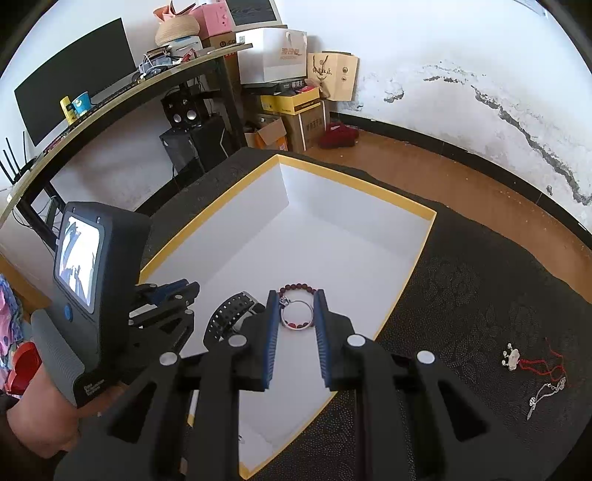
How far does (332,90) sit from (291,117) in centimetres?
37.2

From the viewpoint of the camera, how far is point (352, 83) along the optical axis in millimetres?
1178

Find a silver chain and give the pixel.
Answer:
(542,393)

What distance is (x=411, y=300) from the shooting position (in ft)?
0.885

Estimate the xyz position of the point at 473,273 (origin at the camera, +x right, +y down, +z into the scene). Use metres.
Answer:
(0.272, 0.049, 0.270)

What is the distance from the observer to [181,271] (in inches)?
10.88

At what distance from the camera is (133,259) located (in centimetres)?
9.8

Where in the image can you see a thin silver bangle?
(296, 315)

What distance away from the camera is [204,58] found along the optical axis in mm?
547

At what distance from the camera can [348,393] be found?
0.212m

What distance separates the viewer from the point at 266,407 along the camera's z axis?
0.692 ft

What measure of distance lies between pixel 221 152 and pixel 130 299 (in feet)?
3.608

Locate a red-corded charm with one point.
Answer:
(512, 361)

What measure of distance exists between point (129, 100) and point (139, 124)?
584 mm

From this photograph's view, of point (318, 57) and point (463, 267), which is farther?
point (318, 57)

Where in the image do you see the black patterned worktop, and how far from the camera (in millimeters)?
(462, 296), 255 millimeters

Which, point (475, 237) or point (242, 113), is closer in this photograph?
point (475, 237)

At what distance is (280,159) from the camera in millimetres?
328

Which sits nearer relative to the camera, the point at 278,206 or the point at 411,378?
the point at 411,378

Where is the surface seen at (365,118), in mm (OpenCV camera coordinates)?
(487, -894, 1403)

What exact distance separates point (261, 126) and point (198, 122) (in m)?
0.396
